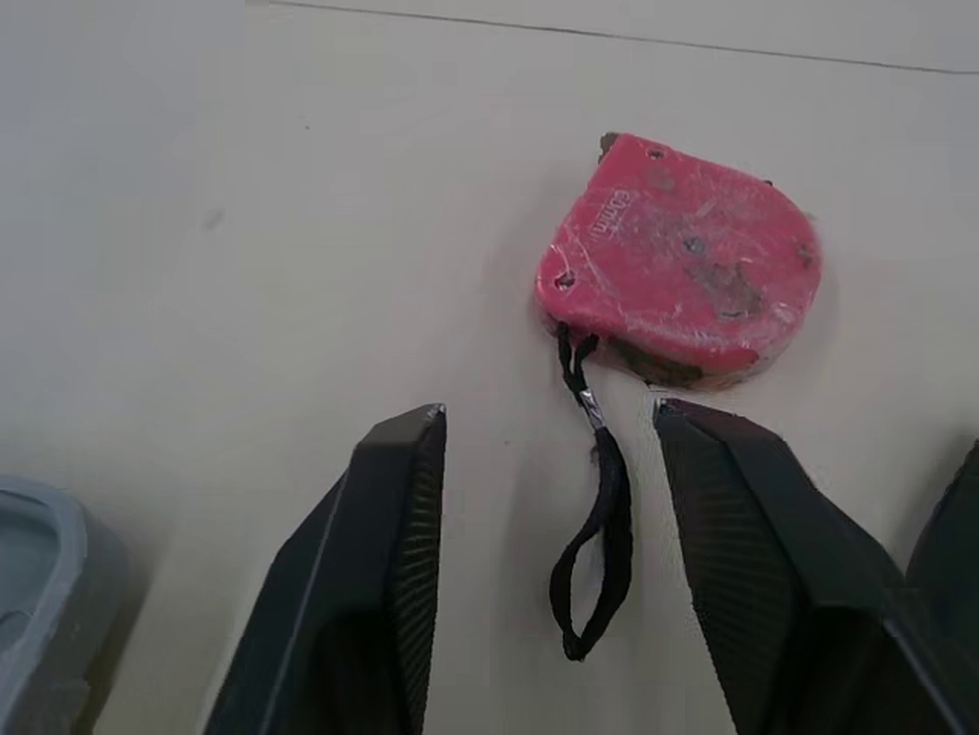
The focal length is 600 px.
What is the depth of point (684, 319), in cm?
12.7
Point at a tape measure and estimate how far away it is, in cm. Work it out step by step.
Location: (681, 276)
Opposite edges: (572, 207), (798, 329)
Span in pixels = sqrt((798 - 572)^2 + (329 - 207)^2) = 257 px
Actual span: about 5.7 cm
Depth = focal length * actual span / span in pixels = 600 * 5.7 / 257 = 13.3 cm
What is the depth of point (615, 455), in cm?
12.3
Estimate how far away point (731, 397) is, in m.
0.132
